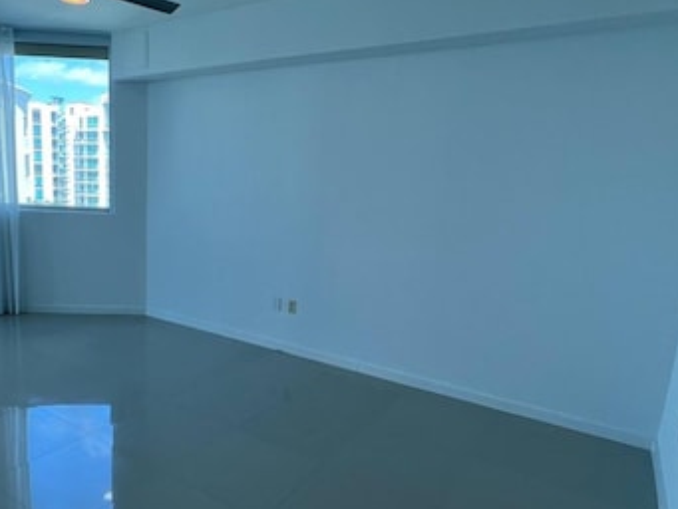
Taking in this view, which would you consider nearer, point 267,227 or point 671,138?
point 671,138

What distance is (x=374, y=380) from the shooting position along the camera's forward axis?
3.57 meters

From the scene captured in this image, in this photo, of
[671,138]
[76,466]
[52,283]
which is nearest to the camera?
[76,466]

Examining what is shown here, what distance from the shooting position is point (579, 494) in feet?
8.09

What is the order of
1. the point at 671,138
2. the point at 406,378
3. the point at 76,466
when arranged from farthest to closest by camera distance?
the point at 406,378 > the point at 671,138 > the point at 76,466

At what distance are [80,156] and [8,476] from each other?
3.15 meters

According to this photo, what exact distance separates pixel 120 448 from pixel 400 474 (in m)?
1.32

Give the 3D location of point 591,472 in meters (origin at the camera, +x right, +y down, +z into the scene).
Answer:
(1.15, 1.03, 2.67)

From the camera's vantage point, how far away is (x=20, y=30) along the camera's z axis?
4.05 metres

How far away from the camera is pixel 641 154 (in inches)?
114

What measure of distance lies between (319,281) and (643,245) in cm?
188

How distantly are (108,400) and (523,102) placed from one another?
287cm

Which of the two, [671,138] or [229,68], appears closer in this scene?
[671,138]

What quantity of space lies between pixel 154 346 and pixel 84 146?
6.44 feet

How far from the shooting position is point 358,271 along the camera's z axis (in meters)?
3.67

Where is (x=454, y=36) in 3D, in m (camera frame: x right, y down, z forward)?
(0.58, -1.17, 3.03)

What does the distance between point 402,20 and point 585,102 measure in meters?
1.05

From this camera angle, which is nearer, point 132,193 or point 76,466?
point 76,466

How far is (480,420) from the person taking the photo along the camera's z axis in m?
3.13

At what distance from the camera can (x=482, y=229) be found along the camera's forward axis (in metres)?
3.28

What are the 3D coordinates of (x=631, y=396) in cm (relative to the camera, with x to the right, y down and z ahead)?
(147, 74, 300)

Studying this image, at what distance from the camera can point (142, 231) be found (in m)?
4.57

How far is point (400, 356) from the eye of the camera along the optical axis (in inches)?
141
